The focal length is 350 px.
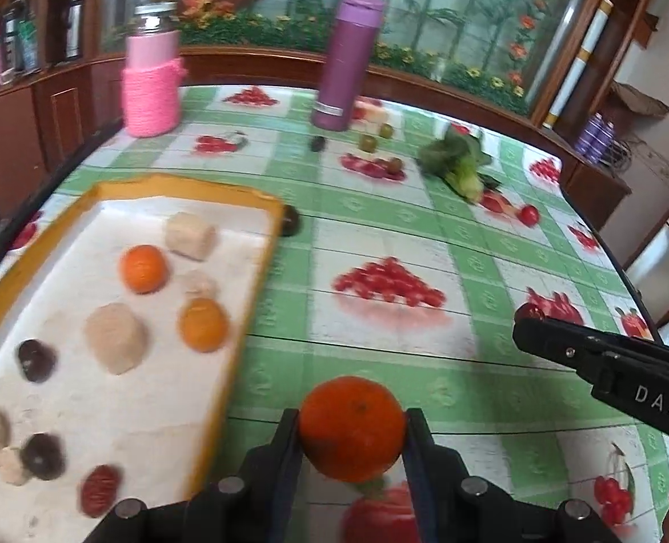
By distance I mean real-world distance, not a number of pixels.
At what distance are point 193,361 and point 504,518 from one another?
0.190 m

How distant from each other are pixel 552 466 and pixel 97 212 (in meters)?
0.436

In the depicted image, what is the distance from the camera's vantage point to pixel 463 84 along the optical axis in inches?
46.69

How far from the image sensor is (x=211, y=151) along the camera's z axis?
1.285 feet

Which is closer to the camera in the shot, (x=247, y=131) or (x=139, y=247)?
(x=139, y=247)

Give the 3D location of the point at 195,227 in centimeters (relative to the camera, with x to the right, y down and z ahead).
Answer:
(-10.2, -3.5, 24.4)

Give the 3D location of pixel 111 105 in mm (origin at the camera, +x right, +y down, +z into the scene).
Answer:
(-862, -688, 1061)

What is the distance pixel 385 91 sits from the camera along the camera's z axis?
1.146 m

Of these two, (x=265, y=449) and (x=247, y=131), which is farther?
(x=247, y=131)

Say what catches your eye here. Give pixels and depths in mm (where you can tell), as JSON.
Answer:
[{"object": "yellow-rimmed tray", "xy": [248, 300]}, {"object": "tablecloth", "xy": [412, 254], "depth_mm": 321}]

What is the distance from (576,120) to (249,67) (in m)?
1.393

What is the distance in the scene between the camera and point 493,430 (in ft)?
0.674

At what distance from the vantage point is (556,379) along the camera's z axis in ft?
0.826

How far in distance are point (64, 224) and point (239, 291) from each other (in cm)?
17.1

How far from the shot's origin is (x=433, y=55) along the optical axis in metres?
1.134

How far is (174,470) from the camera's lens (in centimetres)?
14.8

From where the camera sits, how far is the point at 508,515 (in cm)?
5.3

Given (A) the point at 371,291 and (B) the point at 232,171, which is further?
(B) the point at 232,171
